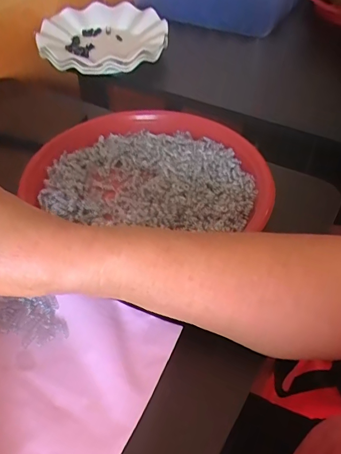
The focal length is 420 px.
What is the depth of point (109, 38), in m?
0.591
